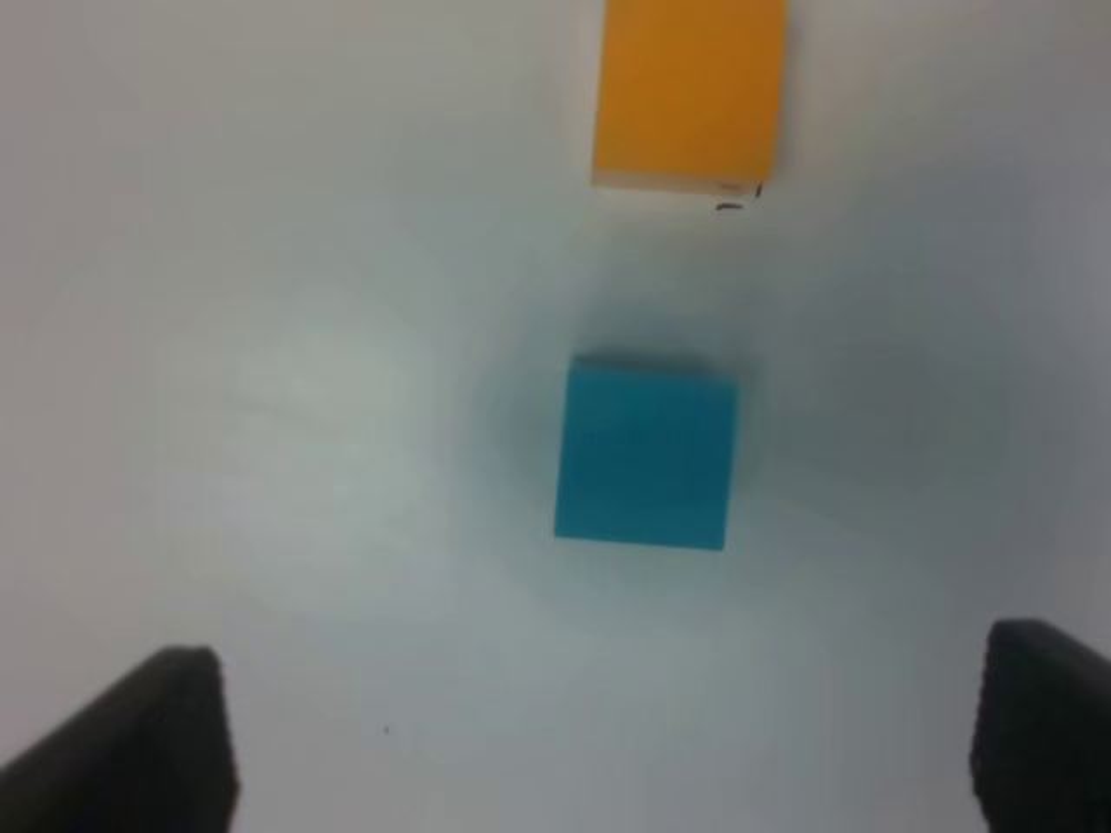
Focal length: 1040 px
<question>Not the length, the width: how wide is the blue cube at pixel (646, 452)?
A: 23 mm
B: 40 mm</question>
<answer>B</answer>
<question>From this vantage point, how far off is the orange cube at pixel (690, 89)?
A: 70 mm
B: 228 mm
C: 38 mm
D: 126 mm</question>
<answer>B</answer>
